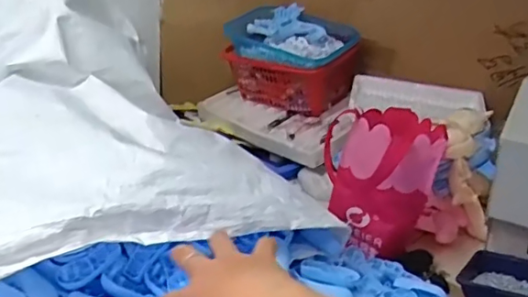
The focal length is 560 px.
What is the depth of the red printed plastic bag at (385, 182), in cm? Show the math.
Edge pixels: (389, 107), (388, 258)
Actual size ≈ 22.3 cm
Apparent size = √((389 - 388)² + (258 - 107)²) = 151 px
Distance from the camera = focal length · actual size / apparent size = 560 · 22.3 / 151 = 82.7 cm
